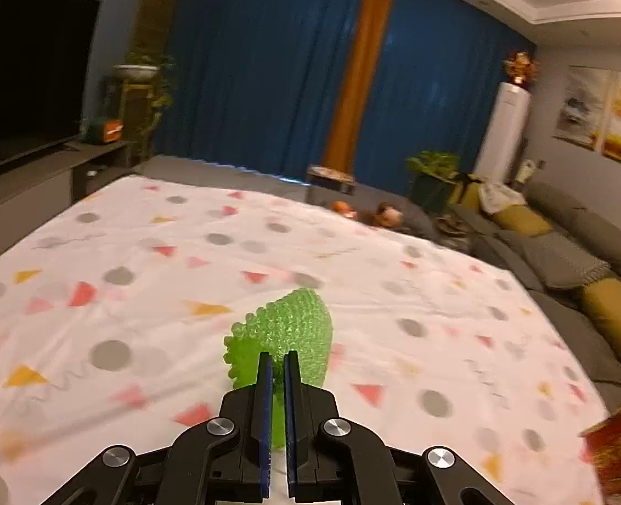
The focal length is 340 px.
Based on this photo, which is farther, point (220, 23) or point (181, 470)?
point (220, 23)

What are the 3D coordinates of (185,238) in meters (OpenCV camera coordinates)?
(-0.149, -0.018, 0.381)

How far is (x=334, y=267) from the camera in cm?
41.5

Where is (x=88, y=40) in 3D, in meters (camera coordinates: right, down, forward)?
(-1.141, -1.189, 1.229)

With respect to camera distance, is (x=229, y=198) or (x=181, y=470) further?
(x=229, y=198)

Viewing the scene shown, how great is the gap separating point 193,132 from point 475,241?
2.665 meters

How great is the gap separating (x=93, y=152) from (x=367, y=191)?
156.3 cm

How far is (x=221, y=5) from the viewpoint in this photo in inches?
98.08

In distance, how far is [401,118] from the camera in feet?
9.911

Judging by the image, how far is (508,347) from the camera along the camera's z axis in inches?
14.26

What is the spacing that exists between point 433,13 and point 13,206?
143.16 inches

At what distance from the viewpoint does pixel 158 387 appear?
192 millimetres

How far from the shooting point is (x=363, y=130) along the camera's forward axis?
120.87 inches

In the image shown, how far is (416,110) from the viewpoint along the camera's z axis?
2.983 metres

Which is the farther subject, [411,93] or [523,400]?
[411,93]

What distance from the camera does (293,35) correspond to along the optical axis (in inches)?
105.13

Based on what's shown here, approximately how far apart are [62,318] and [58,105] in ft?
5.593

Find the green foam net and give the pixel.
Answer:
(283, 327)
